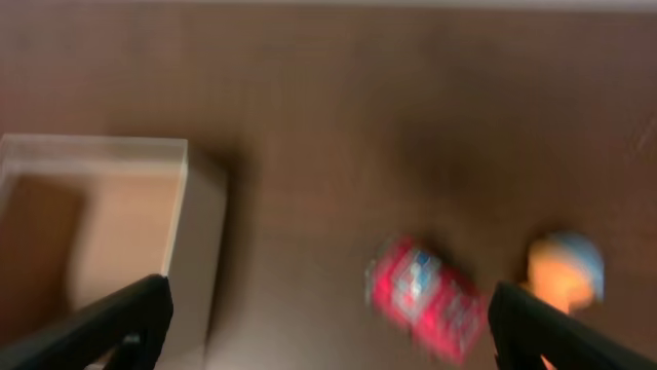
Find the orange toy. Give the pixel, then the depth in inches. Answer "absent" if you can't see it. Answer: column 565, row 269, 11.3 in
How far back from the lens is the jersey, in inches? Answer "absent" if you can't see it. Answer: absent
